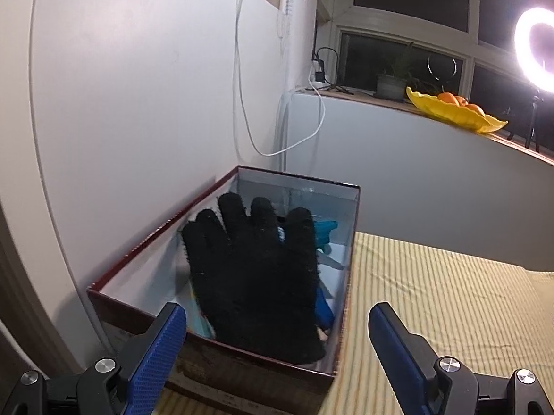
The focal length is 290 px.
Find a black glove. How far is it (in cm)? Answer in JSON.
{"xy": [255, 284], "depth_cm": 23.0}
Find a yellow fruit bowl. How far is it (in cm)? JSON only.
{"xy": [465, 118], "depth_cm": 54.2}
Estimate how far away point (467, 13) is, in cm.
87.1
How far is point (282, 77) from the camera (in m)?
0.607
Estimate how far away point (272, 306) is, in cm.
21.5
